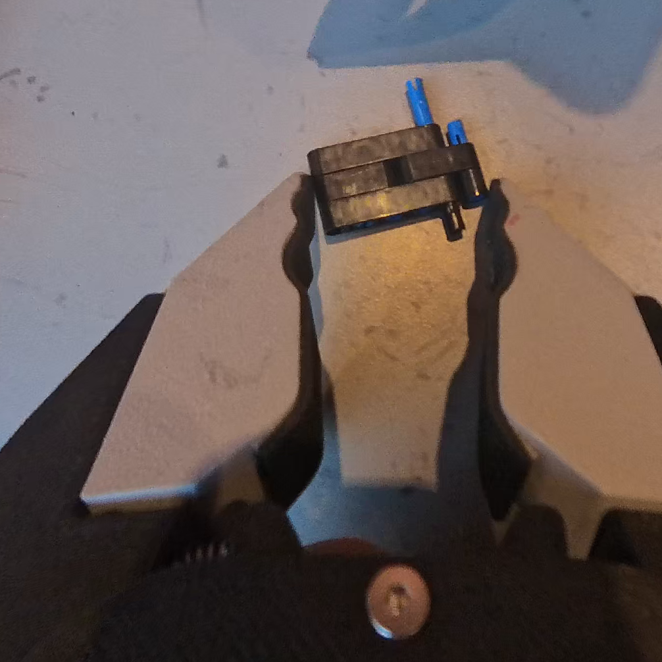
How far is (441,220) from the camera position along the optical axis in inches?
5.68

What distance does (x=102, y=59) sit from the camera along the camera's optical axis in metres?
0.16

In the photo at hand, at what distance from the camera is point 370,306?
147 mm

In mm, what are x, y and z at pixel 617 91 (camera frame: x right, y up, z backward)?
(88, 73, -139)

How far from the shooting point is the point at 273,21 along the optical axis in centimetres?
15.5

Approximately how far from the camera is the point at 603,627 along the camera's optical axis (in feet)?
0.17

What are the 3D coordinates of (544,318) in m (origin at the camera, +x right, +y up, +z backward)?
(0.036, 0.003, -0.084)

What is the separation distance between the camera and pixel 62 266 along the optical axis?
15.9 cm

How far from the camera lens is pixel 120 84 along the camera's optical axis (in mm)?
160

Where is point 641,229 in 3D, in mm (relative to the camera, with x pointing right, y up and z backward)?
(90, 29, -137)

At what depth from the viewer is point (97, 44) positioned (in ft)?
0.53

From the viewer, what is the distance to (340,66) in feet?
0.50
